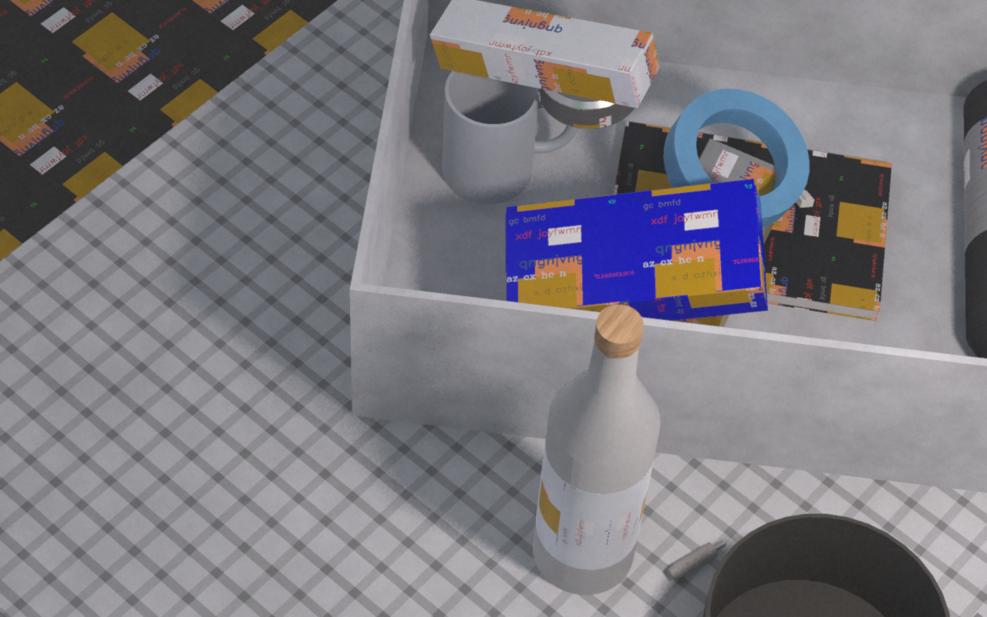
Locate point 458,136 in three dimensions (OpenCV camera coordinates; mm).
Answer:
(-28, -138, 1748)

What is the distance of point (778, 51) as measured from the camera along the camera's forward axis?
1.873 m

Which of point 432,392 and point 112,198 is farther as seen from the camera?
point 112,198

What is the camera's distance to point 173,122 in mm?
2980

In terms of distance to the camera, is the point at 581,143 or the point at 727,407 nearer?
the point at 727,407

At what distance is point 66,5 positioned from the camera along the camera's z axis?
3.092 meters

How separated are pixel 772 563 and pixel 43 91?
1.703 metres

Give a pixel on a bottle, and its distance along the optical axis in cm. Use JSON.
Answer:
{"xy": [597, 463], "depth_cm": 145.4}

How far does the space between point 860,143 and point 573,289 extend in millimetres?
378

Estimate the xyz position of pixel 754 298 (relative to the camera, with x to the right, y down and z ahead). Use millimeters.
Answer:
(190, -7, 1590)

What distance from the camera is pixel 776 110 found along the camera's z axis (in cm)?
170.5

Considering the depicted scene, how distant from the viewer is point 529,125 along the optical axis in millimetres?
1745

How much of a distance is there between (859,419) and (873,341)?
0.150 meters

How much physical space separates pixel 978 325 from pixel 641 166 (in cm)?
31.2

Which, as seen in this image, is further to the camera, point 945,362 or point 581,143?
point 581,143

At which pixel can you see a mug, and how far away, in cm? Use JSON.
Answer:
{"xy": [491, 149], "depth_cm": 174.5}

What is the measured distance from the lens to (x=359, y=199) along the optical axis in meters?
1.806

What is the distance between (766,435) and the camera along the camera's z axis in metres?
1.642

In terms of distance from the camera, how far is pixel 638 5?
1.846 m
